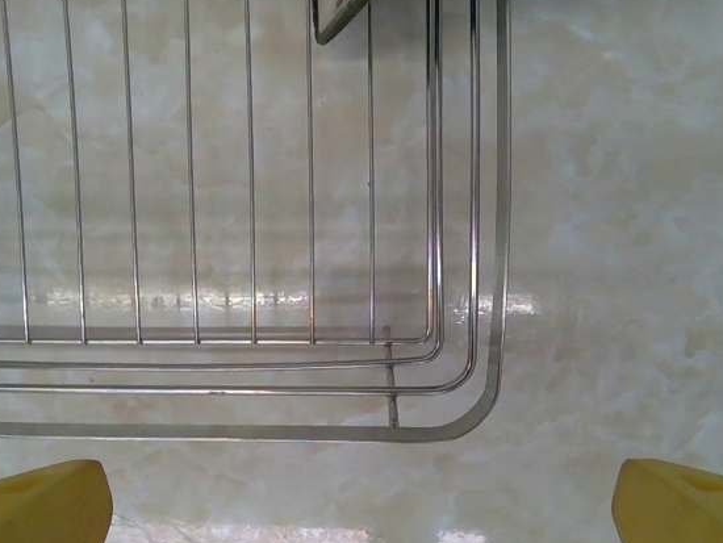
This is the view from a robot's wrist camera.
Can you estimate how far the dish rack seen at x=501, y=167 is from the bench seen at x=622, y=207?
6.7 cm
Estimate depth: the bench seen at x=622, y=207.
27.5 cm
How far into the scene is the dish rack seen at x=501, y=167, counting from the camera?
27.7 cm
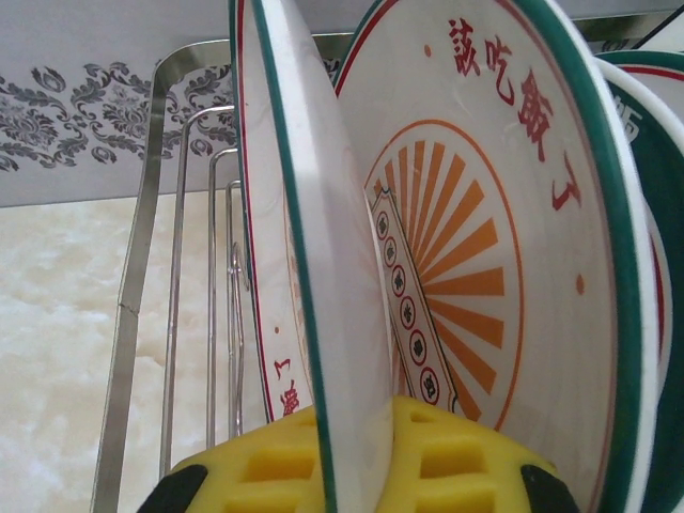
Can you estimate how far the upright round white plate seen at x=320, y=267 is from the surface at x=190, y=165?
24.7 cm
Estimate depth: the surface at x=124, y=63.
20.5 cm
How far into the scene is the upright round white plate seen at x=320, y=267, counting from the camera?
5.4 cm
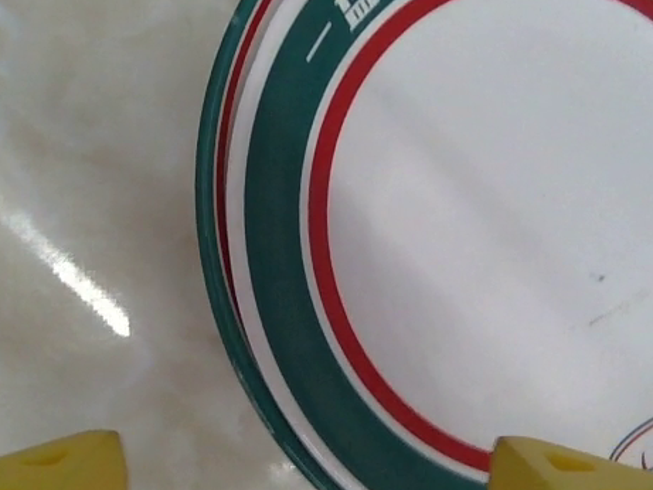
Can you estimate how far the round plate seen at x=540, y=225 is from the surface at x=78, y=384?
14.1 cm
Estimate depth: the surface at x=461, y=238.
16.9 cm
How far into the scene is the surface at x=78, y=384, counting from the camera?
14.3 cm
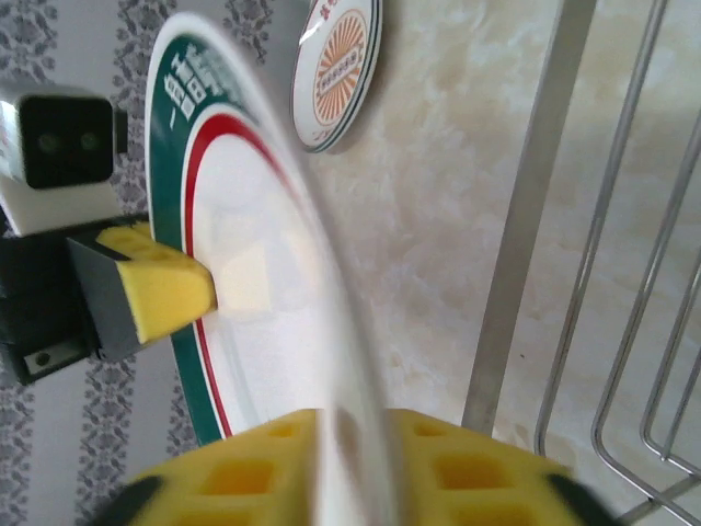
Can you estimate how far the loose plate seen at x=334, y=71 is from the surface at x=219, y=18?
24.6 cm
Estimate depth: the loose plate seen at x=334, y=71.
50.3 cm
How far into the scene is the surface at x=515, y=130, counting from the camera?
27.6 cm
